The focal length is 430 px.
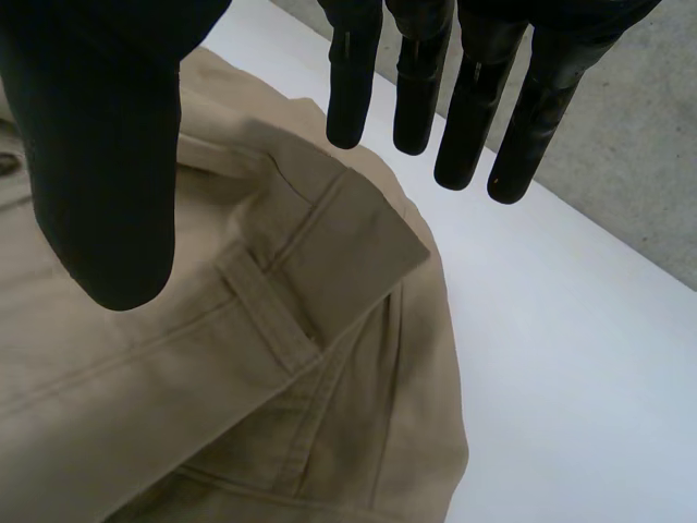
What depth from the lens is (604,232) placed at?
1.842 ft

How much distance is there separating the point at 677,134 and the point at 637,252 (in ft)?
0.492

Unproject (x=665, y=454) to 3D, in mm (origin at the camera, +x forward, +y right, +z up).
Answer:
(263, 199, -122)

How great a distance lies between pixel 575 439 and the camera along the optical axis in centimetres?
24.0

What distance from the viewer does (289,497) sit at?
160 mm

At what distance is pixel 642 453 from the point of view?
25.5cm

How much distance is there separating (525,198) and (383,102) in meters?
0.223

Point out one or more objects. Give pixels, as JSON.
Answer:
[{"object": "waistband", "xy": [359, 233]}]

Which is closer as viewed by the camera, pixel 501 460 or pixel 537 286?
pixel 501 460

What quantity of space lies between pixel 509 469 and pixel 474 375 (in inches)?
2.04

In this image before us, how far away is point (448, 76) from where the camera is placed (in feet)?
2.000

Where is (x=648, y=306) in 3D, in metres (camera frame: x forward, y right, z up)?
(0.431, 0.308, -0.050)

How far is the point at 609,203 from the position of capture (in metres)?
0.558

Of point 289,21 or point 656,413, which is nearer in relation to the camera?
point 656,413

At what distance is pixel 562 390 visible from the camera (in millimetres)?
266

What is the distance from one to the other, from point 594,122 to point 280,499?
569 mm

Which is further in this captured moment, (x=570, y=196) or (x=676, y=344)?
(x=570, y=196)

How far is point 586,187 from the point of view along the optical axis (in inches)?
22.29
